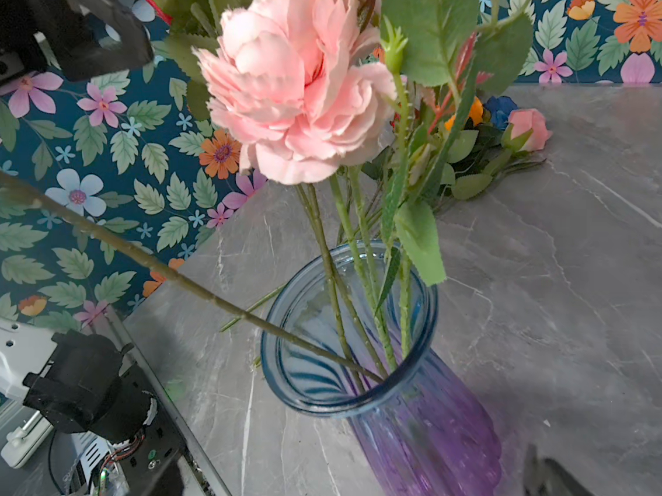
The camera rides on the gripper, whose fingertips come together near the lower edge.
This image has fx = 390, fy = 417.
For alignment with the pink peony at <306, 108>, the direction of travel is left.
Measured along the approach axis, the fingertips are short of the pink peony at <306, 108> by 7.7 cm.
